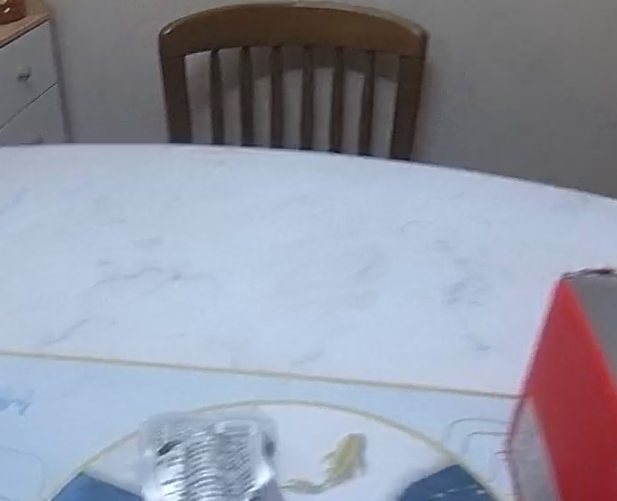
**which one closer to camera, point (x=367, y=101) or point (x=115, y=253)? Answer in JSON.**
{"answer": "point (x=115, y=253)"}

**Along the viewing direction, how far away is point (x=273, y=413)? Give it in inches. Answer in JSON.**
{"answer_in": 13.5}

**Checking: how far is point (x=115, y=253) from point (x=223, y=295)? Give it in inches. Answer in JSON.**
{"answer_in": 3.8}

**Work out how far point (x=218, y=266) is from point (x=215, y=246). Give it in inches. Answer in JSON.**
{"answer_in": 1.0}

